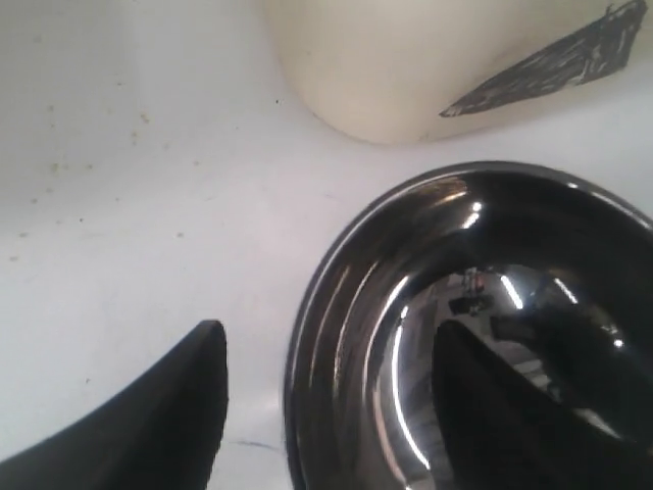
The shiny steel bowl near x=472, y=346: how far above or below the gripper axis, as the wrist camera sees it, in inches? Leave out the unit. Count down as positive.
-0.5

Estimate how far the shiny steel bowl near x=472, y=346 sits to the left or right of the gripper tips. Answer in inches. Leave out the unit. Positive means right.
1.1

